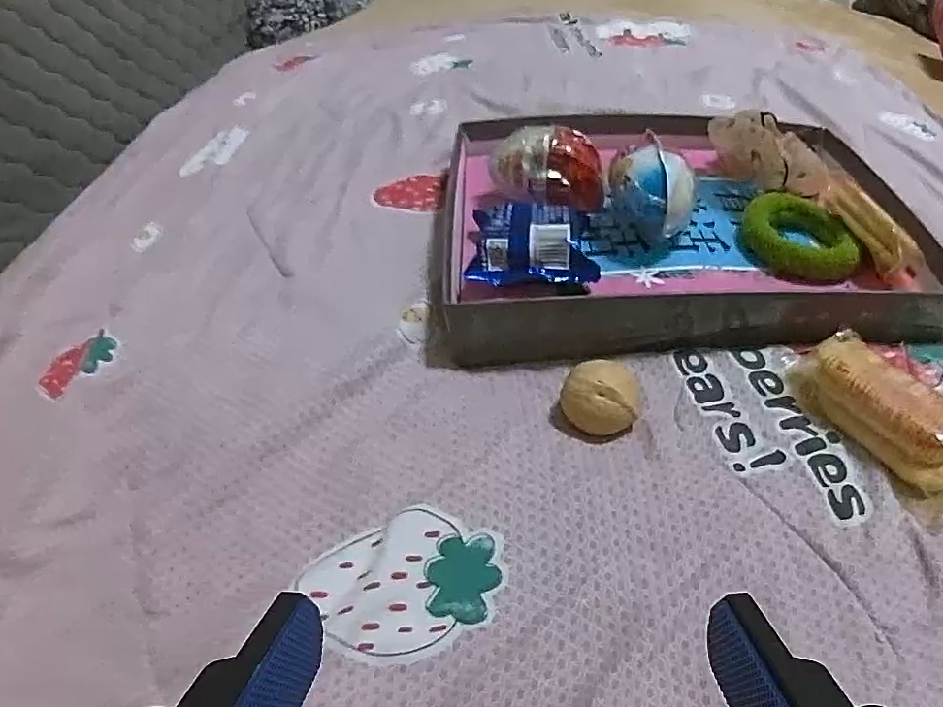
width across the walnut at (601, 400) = 3.6 centimeters
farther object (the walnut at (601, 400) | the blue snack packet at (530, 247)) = The blue snack packet
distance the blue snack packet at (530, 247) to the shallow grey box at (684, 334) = 9.3 centimeters
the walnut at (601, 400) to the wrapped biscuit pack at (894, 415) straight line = 12.8 centimeters
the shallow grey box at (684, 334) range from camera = 28.9 centimeters
